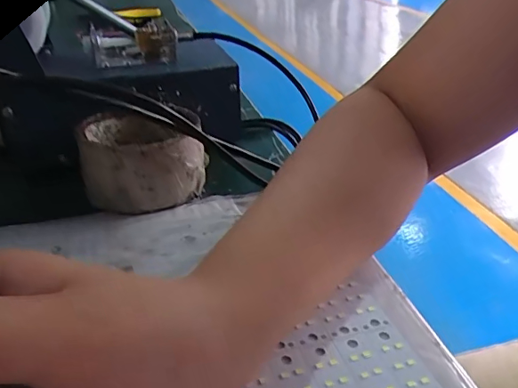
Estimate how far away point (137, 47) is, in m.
0.392
